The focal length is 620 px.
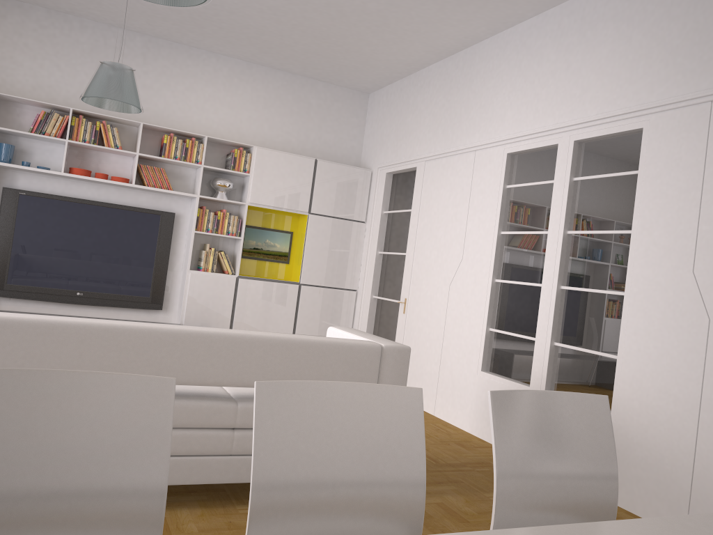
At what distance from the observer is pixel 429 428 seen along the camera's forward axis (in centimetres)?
516

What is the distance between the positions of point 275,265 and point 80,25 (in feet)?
10.8

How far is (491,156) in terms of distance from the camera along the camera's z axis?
539cm

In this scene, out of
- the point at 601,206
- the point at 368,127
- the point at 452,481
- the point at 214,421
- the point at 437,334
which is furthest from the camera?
the point at 368,127

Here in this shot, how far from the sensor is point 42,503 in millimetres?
1256

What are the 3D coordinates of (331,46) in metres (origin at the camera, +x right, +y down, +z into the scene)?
(-0.26, -2.15, 6.37)

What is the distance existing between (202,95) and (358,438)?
614cm

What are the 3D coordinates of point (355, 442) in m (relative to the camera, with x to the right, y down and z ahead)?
(0.00, 0.48, 1.59)

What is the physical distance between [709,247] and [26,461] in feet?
11.4

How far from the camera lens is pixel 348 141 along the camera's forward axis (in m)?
7.79

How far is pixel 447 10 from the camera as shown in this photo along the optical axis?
17.1 feet

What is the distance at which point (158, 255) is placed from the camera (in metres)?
6.69

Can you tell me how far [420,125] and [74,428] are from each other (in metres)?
5.72

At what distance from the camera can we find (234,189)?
7110 mm

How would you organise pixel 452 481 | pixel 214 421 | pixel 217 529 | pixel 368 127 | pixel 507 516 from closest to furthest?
pixel 507 516 < pixel 217 529 < pixel 214 421 < pixel 452 481 < pixel 368 127

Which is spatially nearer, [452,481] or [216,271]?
[452,481]

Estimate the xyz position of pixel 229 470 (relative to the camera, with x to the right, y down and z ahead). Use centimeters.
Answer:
(-62, 105, 299)

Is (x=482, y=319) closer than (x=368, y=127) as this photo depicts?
Yes

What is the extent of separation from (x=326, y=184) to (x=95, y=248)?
2624 millimetres

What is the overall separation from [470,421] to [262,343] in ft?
9.04

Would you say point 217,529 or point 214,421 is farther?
point 214,421

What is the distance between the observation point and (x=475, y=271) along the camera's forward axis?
17.7 ft

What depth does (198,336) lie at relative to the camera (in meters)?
2.91
